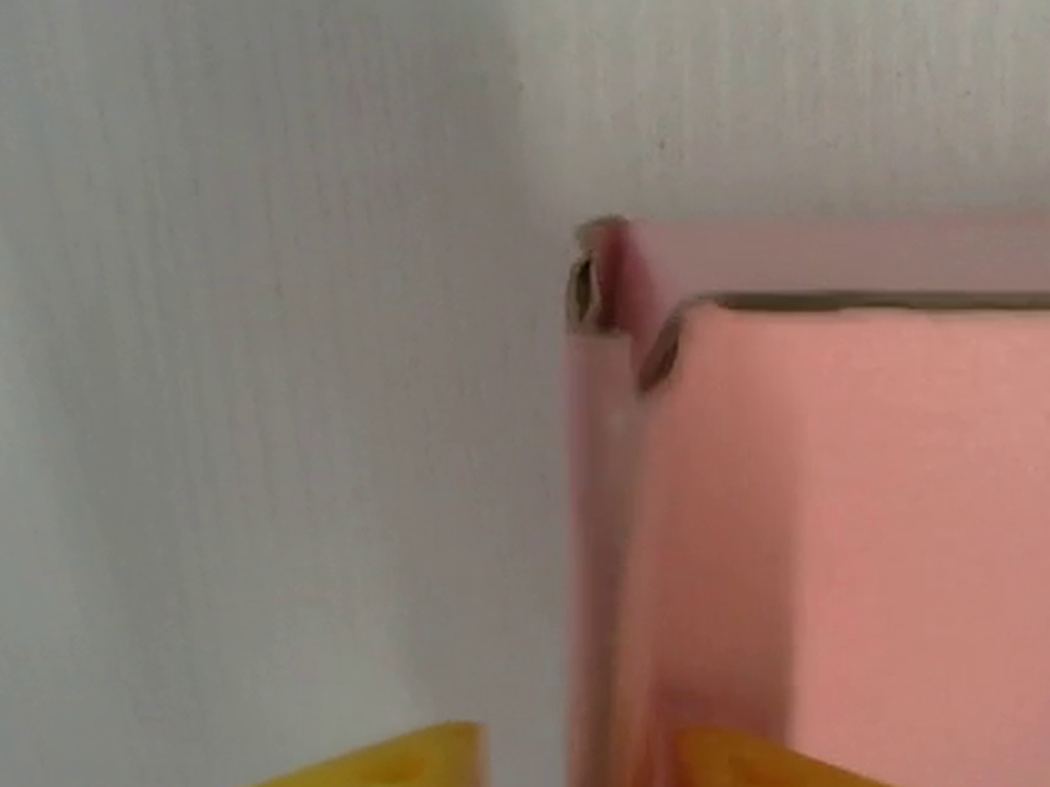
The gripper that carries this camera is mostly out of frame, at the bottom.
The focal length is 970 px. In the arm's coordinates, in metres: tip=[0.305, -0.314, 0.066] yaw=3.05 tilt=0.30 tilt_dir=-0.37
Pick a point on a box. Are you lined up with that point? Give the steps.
Box: pixel (974, 508)
Going straight down, the gripper lands at: (678, 533)
Error right in the image ≈ 0.037 m
Error up in the image ≈ 0.012 m
Image right, in the arm's axes = (cos(yaw), sin(yaw)) = (cos(3.05), sin(3.05)) = (-0.996, 0.091)
Image up, in the arm's axes = (-sin(yaw), cos(yaw)) = (-0.091, -0.996)
Move = error right × image right + error up × image up = 0.037 × (-0.996, 0.091) + 0.012 × (-0.091, -0.996) = (-0.038, -0.009) m
Target = tip + move = (0.305, -0.314) + (-0.038, -0.009) = (0.267, -0.323) m
Length of the move = √((-0.038)² + (-0.009)²) = 0.039 m
Lined up (within 0.02 m)? 0.039 ≥ 0.02, so no
